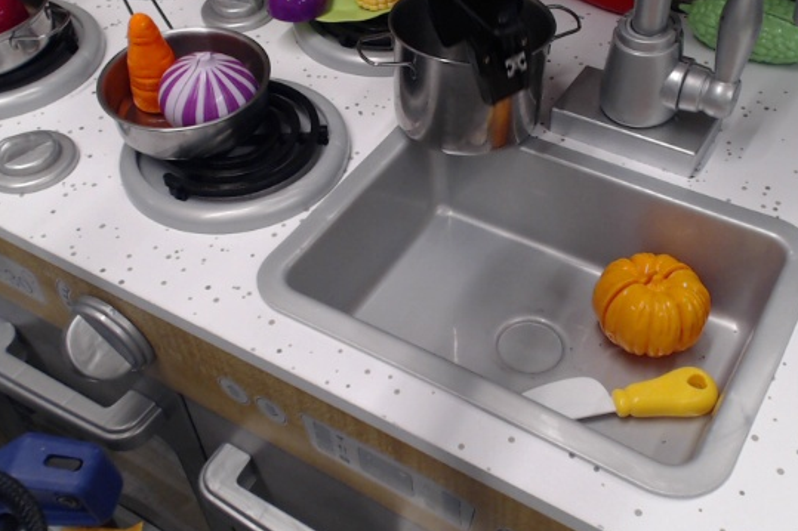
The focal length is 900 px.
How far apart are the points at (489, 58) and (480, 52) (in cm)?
0.6
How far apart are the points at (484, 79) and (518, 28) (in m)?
0.04
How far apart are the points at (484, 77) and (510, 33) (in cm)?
3.8
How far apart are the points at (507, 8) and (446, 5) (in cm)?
7.9
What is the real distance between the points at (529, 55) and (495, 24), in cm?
3.4
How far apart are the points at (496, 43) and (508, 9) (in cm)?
1.7
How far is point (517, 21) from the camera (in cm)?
41.1
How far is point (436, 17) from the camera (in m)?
0.49
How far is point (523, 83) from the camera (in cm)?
46.9
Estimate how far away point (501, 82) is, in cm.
46.0
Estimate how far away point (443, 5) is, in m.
0.49
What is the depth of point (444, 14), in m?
0.49
